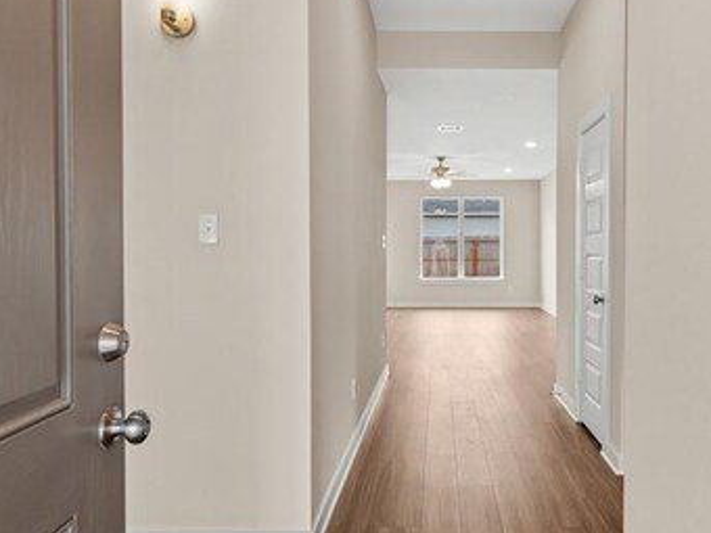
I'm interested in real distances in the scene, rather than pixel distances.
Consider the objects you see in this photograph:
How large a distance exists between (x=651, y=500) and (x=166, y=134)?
6.97ft

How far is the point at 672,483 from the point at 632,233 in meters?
0.78

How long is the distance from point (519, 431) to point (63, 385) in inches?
147

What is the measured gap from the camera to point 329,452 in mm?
3073

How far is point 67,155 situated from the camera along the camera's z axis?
1.01 metres

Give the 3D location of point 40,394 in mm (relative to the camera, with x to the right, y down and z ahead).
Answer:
(-397, 164, 933)

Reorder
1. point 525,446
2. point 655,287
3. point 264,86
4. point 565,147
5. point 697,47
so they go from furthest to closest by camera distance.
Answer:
point 565,147
point 525,446
point 264,86
point 655,287
point 697,47

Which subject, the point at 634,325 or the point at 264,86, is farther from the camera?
the point at 264,86

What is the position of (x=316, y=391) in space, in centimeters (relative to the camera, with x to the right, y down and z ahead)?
(-14, 50, 277)

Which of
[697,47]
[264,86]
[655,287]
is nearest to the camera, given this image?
[697,47]

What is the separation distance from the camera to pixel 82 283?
1.05 meters

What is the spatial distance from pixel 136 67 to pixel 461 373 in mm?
4518

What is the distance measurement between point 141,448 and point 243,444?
403mm

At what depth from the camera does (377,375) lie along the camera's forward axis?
5311mm

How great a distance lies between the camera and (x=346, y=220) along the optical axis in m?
3.72

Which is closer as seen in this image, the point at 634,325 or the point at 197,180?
the point at 634,325

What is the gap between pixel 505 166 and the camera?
11.2 metres

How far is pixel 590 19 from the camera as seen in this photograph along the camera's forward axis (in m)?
4.10

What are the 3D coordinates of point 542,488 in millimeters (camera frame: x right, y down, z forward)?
(920, 1085, 3273)

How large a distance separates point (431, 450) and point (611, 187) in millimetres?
1795

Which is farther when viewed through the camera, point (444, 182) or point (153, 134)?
point (444, 182)

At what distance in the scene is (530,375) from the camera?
633 cm

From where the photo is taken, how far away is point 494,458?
3769 mm
